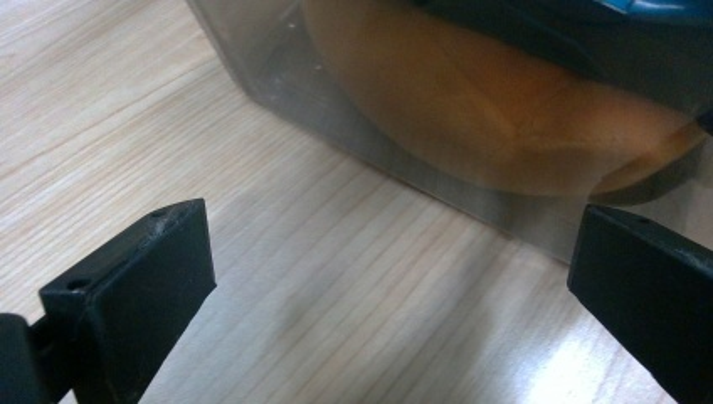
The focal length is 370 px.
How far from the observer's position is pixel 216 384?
11.7 centimetres

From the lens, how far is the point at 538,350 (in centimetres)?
12.0

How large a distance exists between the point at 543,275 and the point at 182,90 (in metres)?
0.169

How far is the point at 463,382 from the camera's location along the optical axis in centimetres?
11.7

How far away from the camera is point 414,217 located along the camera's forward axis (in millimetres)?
139

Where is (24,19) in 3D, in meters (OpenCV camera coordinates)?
(-0.167, -0.092, 0.183)

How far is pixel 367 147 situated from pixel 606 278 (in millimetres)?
90

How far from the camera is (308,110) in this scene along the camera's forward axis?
14.6 centimetres

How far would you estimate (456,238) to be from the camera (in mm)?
136

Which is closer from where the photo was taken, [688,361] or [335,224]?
[688,361]

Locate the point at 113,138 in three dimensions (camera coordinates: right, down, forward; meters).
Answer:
(-0.104, -0.027, 0.154)

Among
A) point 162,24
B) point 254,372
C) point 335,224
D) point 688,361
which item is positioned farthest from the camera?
point 162,24

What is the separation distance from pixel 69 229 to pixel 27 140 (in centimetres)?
5.0

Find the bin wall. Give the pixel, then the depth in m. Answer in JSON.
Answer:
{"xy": [396, 160], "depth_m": 0.139}

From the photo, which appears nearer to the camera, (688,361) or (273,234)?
(688,361)

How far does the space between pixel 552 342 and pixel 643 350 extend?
0.181ft

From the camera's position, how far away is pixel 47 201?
0.143 meters

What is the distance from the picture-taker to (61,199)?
0.469ft
